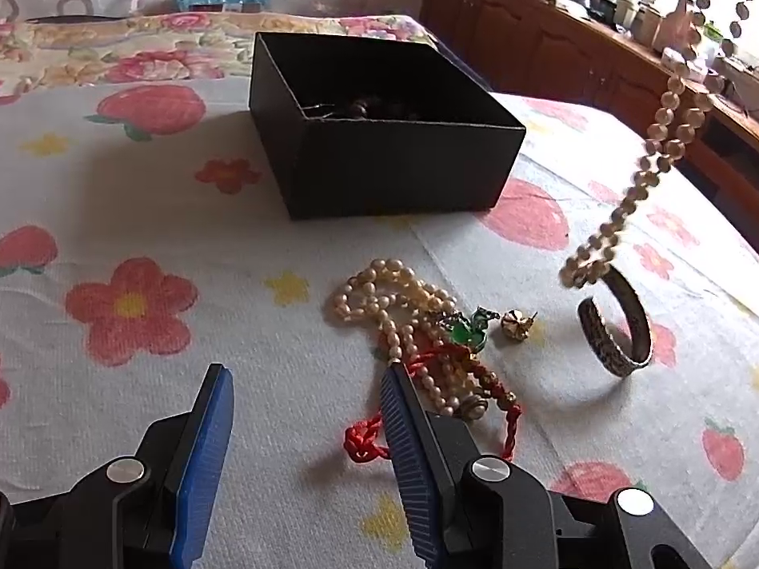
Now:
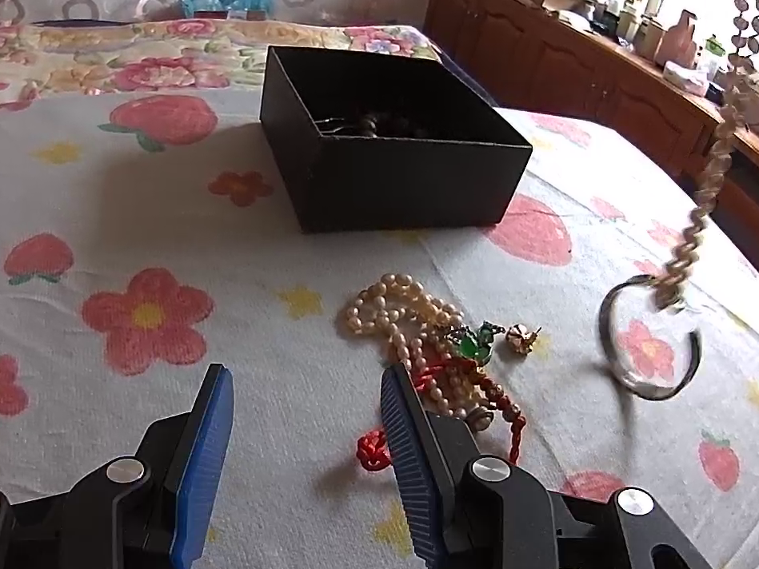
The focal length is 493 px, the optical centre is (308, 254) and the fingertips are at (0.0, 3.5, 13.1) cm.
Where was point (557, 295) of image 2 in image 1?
[553, 280]
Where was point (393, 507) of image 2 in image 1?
[382, 501]
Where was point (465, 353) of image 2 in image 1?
[458, 340]
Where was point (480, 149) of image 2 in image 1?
[470, 130]
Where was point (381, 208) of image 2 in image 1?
[371, 192]
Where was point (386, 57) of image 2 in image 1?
[377, 41]
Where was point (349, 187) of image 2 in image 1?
[338, 171]
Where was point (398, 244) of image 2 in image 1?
[388, 230]
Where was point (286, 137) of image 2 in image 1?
[274, 123]
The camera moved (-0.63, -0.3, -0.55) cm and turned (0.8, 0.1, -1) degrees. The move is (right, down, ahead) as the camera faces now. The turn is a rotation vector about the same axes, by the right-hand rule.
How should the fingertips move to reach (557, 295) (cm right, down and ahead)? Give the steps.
In image 1: (553, 280)
Lens distortion: too large to triangulate
Depth ~ 24.6 cm
Right of the camera ~ 13.6 cm
Down from the camera ~ 2.3 cm
From the fingertips = (right, down, depth) - fingertips = (13.6, 2.3, 24.6) - (0.0, 3.5, 13.1) = (13.6, -1.2, 11.5) cm
Is that point where the fingertips would close? no
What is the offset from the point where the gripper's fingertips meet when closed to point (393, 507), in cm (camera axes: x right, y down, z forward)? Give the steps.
In image 1: (382, 501)
Lens distortion: too large to triangulate
Depth ~ 15.0 cm
Right of the camera ~ 2.9 cm
Down from the camera ~ 8.6 cm
From the fingertips = (right, down, depth) - fingertips = (2.9, 8.6, 15.0) - (0.0, 3.5, 13.1) = (2.9, 5.1, 1.9) cm
Is that point where the fingertips would close? no
